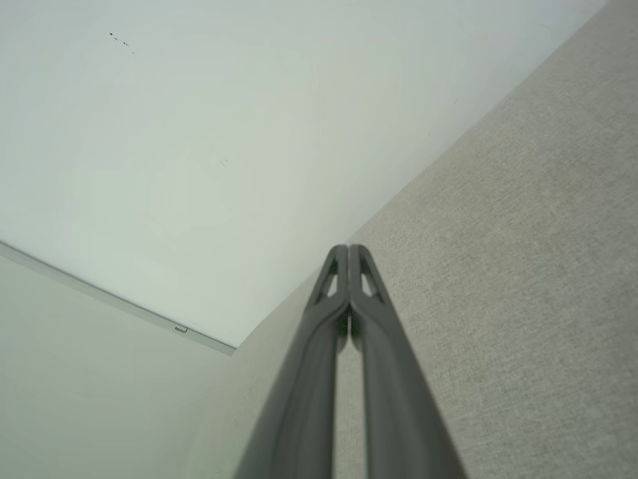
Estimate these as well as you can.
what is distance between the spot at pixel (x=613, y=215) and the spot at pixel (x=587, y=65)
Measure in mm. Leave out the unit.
181

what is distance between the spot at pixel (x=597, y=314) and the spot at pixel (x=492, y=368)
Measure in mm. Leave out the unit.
67

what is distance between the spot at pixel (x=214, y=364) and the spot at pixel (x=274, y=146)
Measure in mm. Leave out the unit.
834

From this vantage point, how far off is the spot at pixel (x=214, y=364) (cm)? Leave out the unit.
114.7

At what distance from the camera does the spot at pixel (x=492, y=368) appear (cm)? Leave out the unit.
19.4

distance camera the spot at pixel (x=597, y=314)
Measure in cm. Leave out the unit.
15.9

